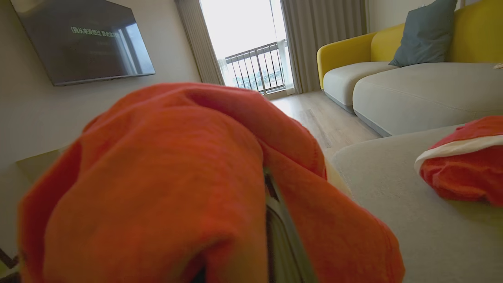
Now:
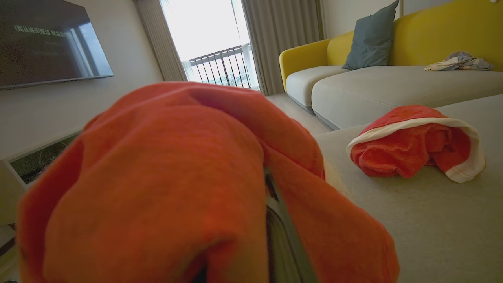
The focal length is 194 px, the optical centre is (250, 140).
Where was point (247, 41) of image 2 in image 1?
[284, 38]
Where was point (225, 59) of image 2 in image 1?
[260, 56]
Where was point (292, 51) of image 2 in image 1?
[332, 46]
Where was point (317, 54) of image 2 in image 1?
[360, 49]
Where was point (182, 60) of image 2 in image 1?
[218, 58]
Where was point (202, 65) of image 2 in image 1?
[237, 62]
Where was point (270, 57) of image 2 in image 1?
[307, 54]
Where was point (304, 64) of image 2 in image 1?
[344, 61]
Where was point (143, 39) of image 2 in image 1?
[182, 38]
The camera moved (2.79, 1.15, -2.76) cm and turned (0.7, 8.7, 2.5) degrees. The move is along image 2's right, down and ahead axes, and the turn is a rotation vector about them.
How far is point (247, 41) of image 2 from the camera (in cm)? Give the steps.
Match in image 1: (284, 38)
Lens distortion: small
With the camera's turn undone = (284, 38) rotated by (-0.7, -8.7, -2.5) degrees = (250, 42)
Disparity in x = 250 - 247 = 3 px, too small to triangulate
Depth ~ 340.1 cm
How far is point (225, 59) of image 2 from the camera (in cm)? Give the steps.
Match in image 1: (260, 56)
Lens distortion: small
With the camera's turn undone = (260, 56) rotated by (-0.7, -8.7, -2.5) degrees = (227, 59)
Disparity in x = 227 - 225 = 2 px, too small to triangulate
Depth ~ 353.9 cm
